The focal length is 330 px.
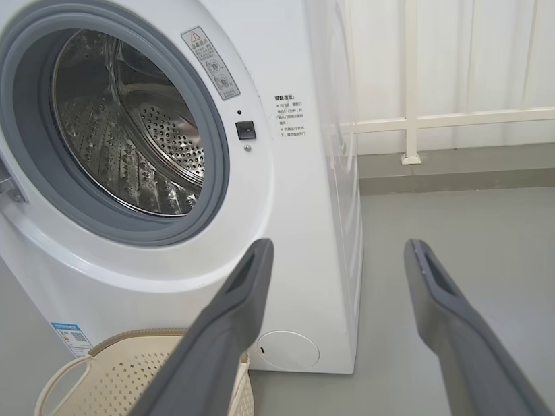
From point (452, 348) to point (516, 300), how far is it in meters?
0.74

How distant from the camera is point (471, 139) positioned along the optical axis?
1.16 m

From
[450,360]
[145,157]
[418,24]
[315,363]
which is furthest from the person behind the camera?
[418,24]

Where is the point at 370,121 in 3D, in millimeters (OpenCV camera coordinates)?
(320, -298, 1113)

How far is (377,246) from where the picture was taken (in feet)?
2.92

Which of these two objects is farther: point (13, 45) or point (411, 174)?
point (411, 174)

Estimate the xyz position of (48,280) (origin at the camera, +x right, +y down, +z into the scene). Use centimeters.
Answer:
(-38.3, 12.1, 61.9)

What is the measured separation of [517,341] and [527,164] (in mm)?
703

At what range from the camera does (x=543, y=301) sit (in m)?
0.61

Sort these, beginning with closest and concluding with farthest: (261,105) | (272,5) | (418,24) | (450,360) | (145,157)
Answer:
(450,360)
(272,5)
(261,105)
(145,157)
(418,24)

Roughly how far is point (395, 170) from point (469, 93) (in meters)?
0.35

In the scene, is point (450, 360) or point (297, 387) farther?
point (297, 387)

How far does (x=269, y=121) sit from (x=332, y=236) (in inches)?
6.44

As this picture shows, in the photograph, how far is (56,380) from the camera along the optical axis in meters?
0.54

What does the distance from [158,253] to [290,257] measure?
0.22 m

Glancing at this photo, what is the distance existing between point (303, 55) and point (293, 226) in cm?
20.4

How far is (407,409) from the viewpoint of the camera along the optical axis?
510 mm

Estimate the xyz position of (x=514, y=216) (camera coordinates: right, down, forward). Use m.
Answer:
(0.678, 0.027, 0.874)

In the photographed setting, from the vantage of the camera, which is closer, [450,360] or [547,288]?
[450,360]

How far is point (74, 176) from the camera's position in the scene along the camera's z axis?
57.0 centimetres

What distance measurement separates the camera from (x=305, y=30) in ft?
1.03

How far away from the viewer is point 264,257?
96mm

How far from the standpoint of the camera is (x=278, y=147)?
0.38 metres
